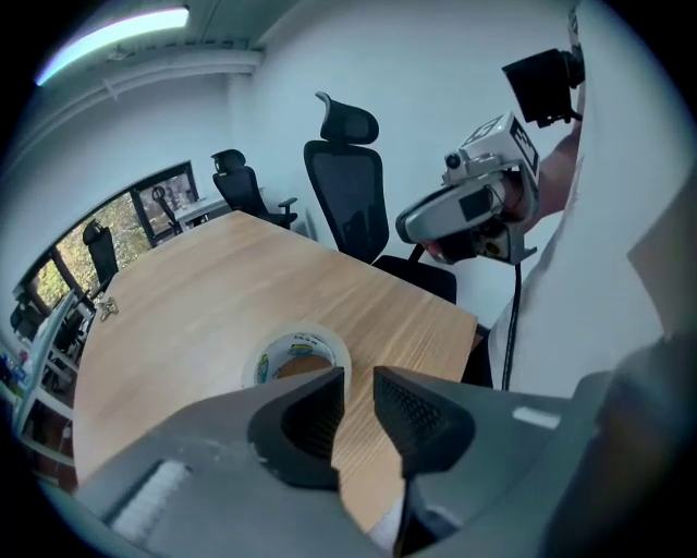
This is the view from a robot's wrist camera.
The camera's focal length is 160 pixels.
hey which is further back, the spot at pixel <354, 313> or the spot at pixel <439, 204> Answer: The spot at pixel <354, 313>
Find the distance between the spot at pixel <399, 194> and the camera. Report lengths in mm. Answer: 963 mm
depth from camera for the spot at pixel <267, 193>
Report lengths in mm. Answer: 1747 mm
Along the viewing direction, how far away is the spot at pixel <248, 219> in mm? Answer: 659 mm
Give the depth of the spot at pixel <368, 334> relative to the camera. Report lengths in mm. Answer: 225 mm
